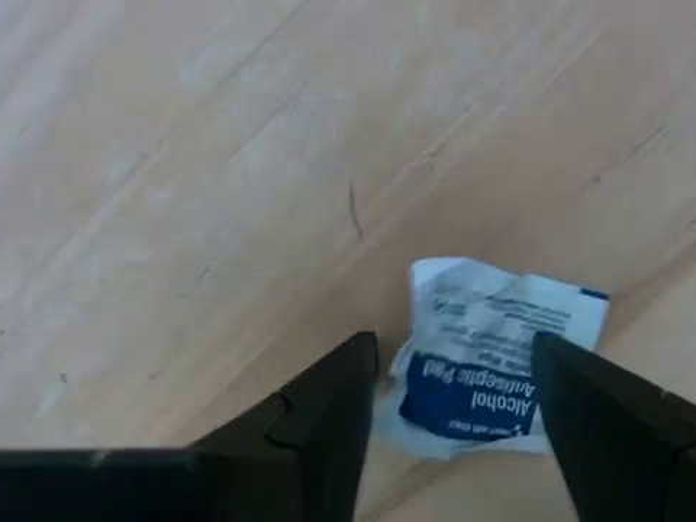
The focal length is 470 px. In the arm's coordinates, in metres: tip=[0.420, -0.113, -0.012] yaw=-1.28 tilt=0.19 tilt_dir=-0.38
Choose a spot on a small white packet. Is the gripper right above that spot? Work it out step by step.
Small white packet: pixel (458, 406)
Spot straight below the gripper: (450, 347)
Error right in the picture ≈ 0.001 m
Error up in the picture ≈ -0.011 m
Picture right, in the arm's axes = (cos(yaw), sin(yaw)) = (cos(-1.28), sin(-1.28)) = (0.287, -0.958)
Picture up, in the arm's axes = (-sin(yaw), cos(yaw)) = (0.958, 0.287)
Move = error right · picture right + error up · picture up = 0.001 · (0.287, -0.958) + (-0.011) · (0.958, 0.287) = (-0.010, -0.004) m
New position = tip + move = (0.420, -0.113) + (-0.010, -0.004) = (0.410, -0.117) m
Distance to move = √((-0.010)² + (-0.004)²) = 0.011 m
Lined up (within 0.02 m)? 0.011 < 0.02, so yes
